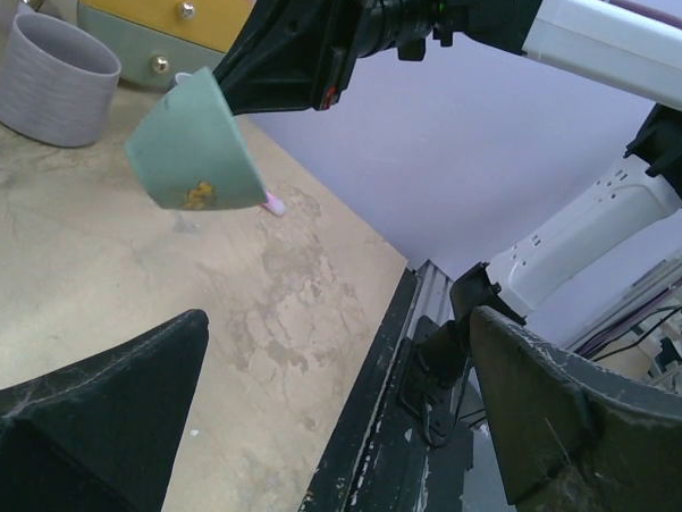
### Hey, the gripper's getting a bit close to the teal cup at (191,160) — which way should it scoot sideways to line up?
left

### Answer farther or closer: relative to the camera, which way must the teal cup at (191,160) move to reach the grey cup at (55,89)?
farther

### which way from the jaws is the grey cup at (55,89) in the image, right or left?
left

